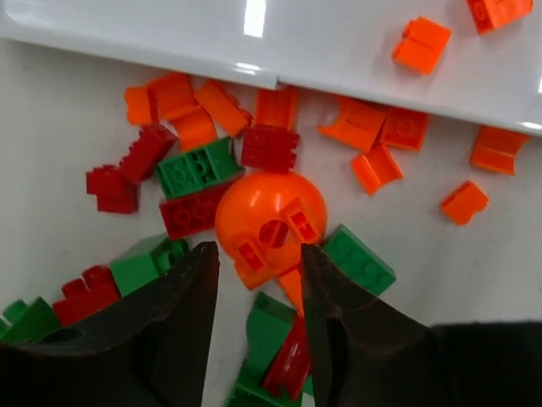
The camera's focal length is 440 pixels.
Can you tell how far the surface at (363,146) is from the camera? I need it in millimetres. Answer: 167 millimetres
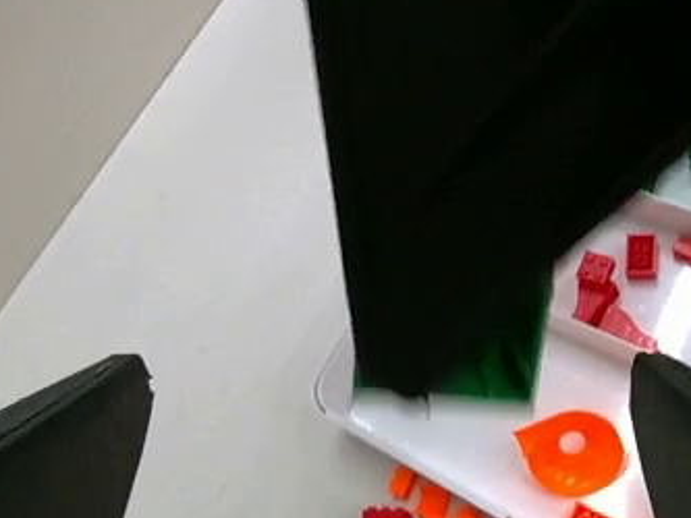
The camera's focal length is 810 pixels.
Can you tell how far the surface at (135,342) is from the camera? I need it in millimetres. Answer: 577 millimetres
